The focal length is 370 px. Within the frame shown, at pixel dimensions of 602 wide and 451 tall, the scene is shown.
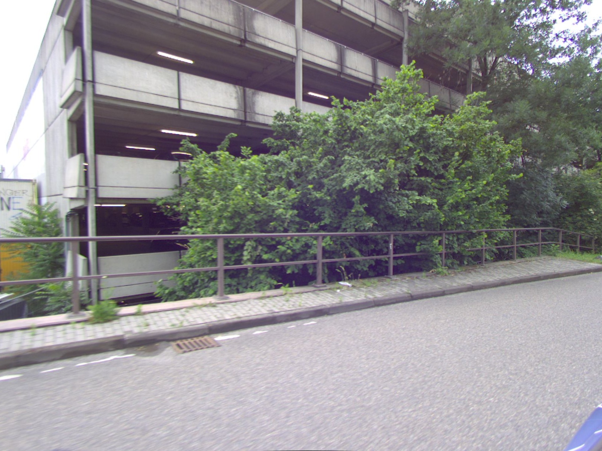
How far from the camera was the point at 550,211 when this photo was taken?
16669mm

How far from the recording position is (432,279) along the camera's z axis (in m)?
8.38

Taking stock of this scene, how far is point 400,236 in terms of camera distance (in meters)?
9.07

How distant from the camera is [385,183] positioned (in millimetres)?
8251

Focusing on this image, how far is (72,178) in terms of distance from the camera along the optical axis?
11.3 metres

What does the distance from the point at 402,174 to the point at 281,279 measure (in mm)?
4029

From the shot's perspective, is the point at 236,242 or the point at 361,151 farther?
the point at 361,151

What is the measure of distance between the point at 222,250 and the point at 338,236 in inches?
98.5

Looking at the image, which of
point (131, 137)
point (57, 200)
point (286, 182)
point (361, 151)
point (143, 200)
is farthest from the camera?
point (131, 137)

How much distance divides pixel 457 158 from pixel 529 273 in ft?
12.3

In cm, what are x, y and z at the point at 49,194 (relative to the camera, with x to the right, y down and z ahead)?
(-1098, -130, 1664)

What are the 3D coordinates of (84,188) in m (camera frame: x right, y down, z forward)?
(-6.07, -1.02, 10.65)

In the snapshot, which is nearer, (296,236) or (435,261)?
(296,236)

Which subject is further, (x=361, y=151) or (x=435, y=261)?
(x=435, y=261)

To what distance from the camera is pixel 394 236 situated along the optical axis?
8.96 meters

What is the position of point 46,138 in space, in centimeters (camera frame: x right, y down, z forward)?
(-1125, -373, 1677)

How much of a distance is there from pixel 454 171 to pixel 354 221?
11.1 feet

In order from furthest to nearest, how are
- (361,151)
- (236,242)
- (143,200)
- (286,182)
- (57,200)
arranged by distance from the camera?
1. (57,200)
2. (143,200)
3. (286,182)
4. (361,151)
5. (236,242)

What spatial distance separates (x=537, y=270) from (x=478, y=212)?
7.78 ft

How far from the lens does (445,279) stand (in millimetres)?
8371

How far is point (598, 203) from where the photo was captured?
1765 centimetres

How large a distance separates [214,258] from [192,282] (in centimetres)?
132

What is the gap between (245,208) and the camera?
23.6ft
